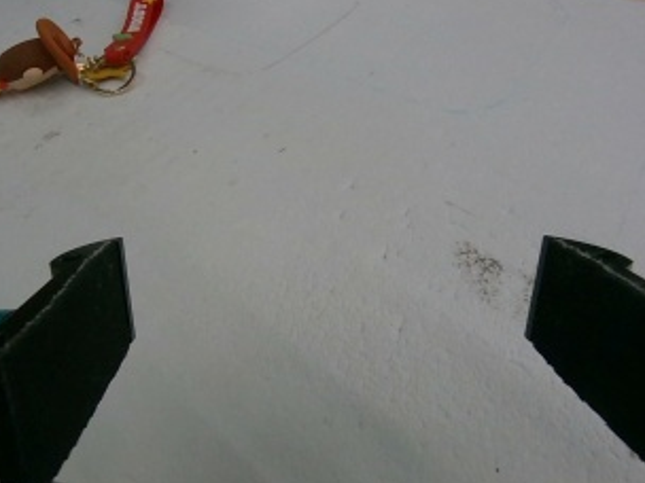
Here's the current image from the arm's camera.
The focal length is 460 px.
> From where this photo was taken, how far away is the surface at column 7, row 388?
0.057 m
> What is the distance between the surface at column 98, row 420 and the surface at column 7, row 388, measured point to point?
0.094 m
> Please report the distance between the lens and the surface at column 98, row 420.
0.138 m
> Distance, the surface at column 143, row 397 to the surface at column 523, row 354?
0.124 m
> From the viewpoint of this shot, is the surface at column 143, row 397 under 0.06 m away?
no
> i need the depth for the surface at column 412, row 452
0.137 m
> How far into the scene is the surface at column 327, row 371, counting from the camera?
0.151 m
